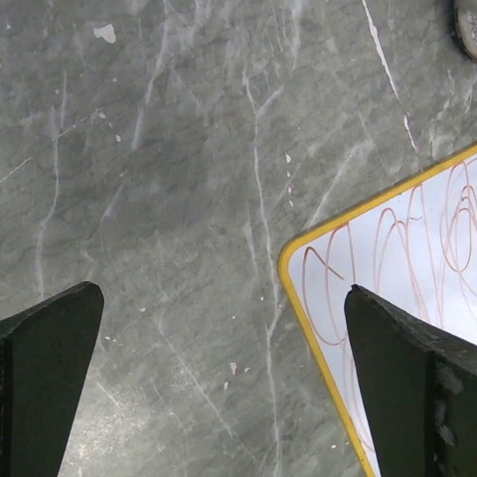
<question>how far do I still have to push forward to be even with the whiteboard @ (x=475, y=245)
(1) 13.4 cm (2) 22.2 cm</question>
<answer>1</answer>
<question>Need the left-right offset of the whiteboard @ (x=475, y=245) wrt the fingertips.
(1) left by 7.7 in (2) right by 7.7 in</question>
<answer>2</answer>
